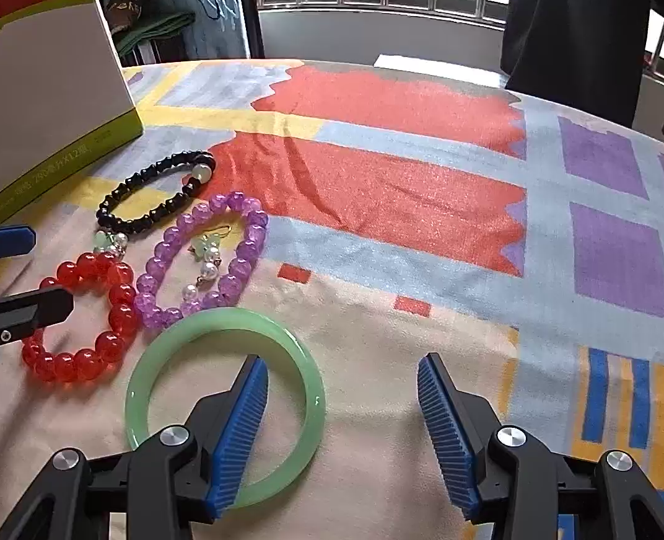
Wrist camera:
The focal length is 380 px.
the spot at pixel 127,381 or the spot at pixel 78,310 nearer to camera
spot at pixel 127,381
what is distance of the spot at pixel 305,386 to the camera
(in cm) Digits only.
12.7
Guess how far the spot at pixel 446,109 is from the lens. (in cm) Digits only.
23.1
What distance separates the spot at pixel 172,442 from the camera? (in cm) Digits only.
7.5
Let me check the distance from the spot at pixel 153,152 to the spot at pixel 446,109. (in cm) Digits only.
19.8
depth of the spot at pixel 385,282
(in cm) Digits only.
15.6
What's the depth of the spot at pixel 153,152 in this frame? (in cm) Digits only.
23.0
